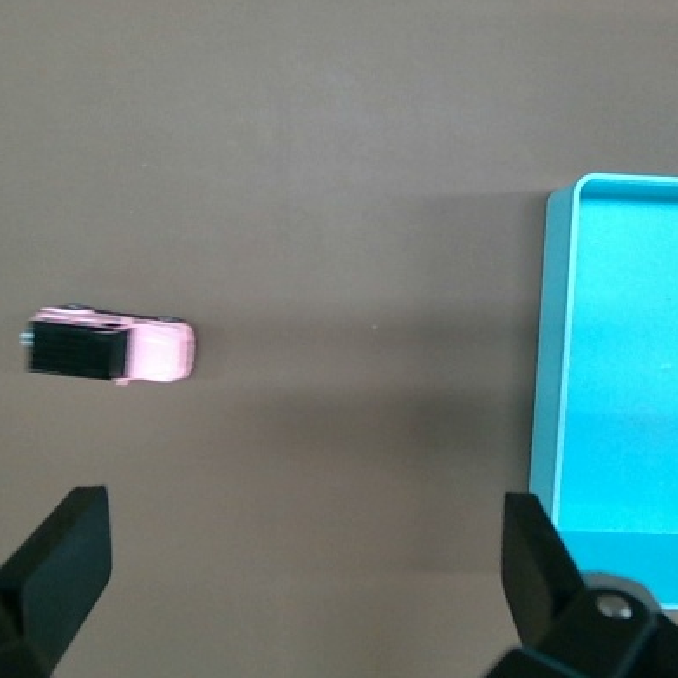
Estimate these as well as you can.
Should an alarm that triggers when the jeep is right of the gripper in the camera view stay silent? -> Yes.
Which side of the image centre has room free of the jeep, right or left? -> Right.
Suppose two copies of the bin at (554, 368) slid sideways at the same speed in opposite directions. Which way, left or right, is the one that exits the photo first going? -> Right.
